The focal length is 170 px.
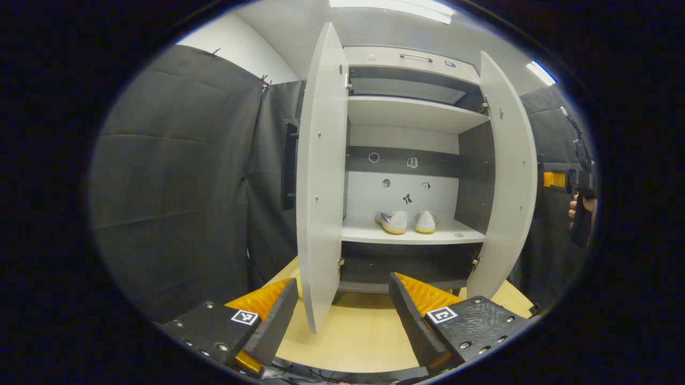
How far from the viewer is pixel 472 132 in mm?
511

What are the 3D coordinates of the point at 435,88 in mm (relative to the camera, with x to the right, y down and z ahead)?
(409, -527, 526)

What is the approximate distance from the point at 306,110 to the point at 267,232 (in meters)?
1.02

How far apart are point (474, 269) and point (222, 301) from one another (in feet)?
4.36

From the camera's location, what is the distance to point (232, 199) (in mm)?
878

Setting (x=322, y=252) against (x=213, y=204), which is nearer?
(x=322, y=252)

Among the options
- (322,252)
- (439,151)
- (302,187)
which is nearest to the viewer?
(302,187)

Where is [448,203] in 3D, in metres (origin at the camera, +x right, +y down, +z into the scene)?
(0.494, 0.048, 0.682)

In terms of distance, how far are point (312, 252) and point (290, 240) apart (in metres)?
0.87

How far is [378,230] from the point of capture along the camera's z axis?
57.0 centimetres

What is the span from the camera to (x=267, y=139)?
99.5 centimetres

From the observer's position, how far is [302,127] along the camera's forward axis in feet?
0.67

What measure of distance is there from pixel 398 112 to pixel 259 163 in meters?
0.89

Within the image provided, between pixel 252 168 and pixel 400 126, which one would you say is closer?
pixel 400 126

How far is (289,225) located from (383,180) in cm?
65.4

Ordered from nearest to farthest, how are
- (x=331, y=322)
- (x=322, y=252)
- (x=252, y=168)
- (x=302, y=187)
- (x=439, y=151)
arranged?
(x=302, y=187), (x=322, y=252), (x=331, y=322), (x=439, y=151), (x=252, y=168)

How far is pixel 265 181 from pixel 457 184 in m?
1.08

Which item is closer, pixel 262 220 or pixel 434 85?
pixel 434 85

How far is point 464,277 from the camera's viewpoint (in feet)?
1.61

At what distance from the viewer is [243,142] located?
3.042 ft

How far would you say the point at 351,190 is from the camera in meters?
0.76

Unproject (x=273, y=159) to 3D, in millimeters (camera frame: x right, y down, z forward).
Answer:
(-431, -248, 995)

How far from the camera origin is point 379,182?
729 mm
